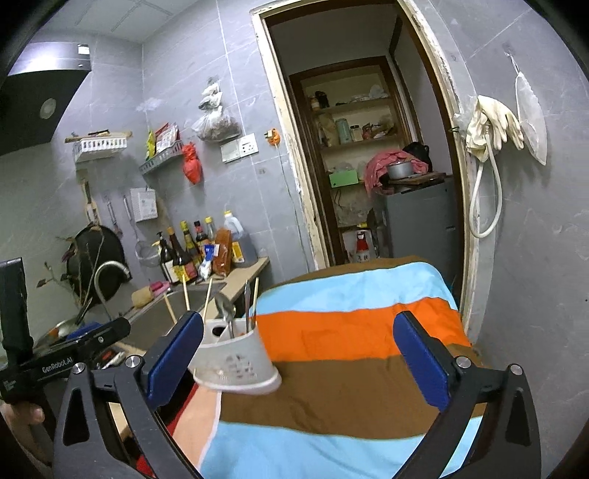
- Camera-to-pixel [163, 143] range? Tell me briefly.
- About 84.9 centimetres.
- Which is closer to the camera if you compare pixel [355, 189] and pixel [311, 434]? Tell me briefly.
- Pixel [311, 434], it seems.
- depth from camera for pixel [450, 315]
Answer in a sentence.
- It's roughly 38.7 centimetres from the lens.
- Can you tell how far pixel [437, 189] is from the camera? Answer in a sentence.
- I'd estimate 107.6 centimetres.
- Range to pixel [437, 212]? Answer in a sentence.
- The camera is 111.3 centimetres from pixel [437, 212].
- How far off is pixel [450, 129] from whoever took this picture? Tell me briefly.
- Depth: 69.5 centimetres.
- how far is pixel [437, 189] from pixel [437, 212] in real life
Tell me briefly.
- ~13.0 centimetres
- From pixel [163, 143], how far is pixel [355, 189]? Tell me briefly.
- approx 171.3 centimetres
